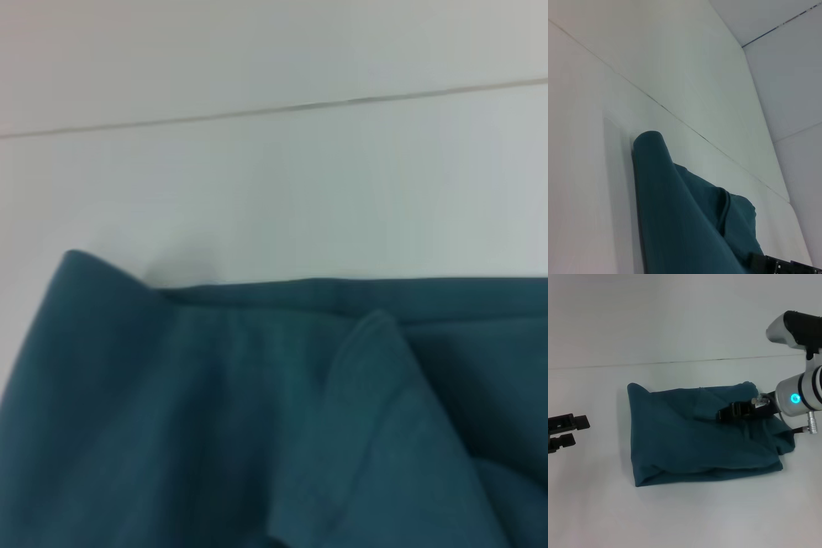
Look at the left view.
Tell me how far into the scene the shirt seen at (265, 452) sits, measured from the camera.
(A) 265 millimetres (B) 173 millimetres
(A)
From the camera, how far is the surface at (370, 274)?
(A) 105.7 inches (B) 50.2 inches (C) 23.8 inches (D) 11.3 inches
(D)
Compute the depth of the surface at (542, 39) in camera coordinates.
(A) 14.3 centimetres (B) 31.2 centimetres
(B)
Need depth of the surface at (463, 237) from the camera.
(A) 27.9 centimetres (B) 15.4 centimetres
(A)
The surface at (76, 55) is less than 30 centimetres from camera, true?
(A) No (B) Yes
(A)
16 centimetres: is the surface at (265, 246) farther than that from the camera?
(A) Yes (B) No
(A)
